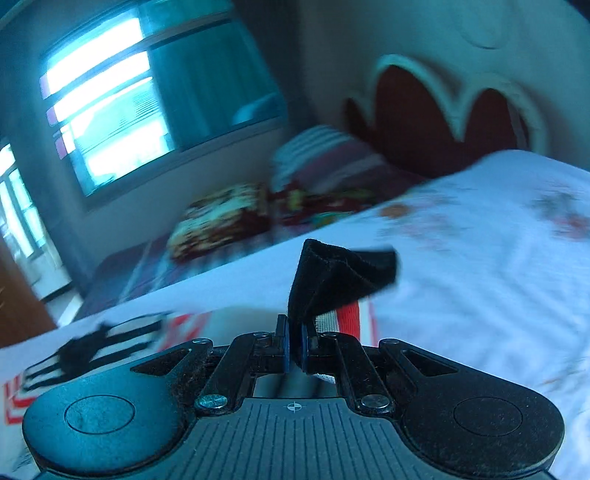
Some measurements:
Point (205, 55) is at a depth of 5 ft.
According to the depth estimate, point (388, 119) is 4 ft from the camera.
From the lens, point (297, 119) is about 5 ft away.
